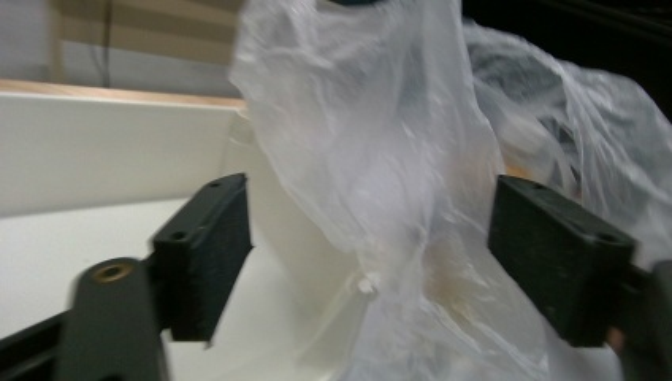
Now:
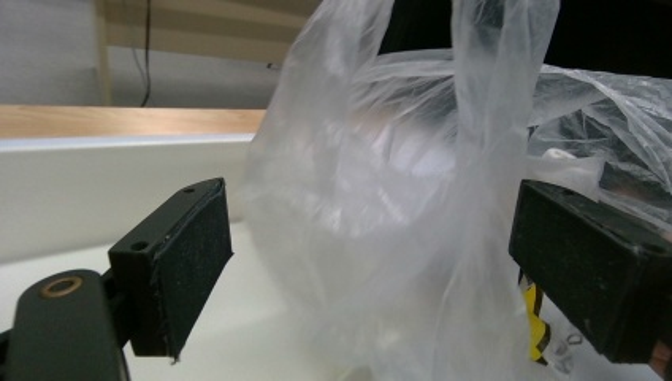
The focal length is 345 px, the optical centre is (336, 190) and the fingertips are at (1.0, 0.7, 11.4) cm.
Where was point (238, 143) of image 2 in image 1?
[223, 112]
